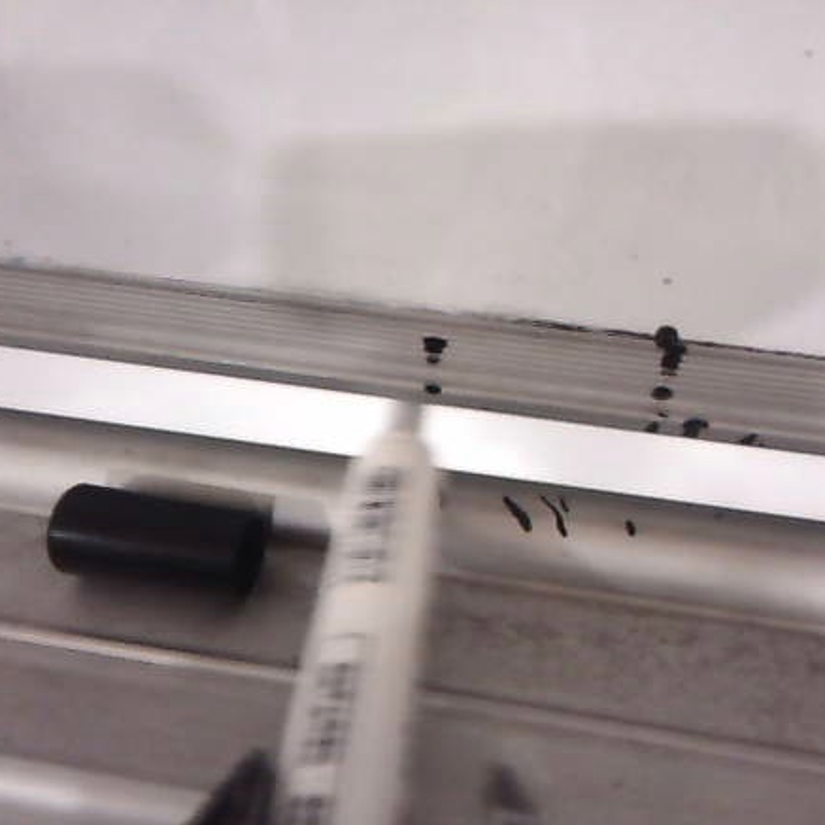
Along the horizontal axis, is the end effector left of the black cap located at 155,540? No
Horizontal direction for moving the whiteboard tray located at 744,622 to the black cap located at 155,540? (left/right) Left
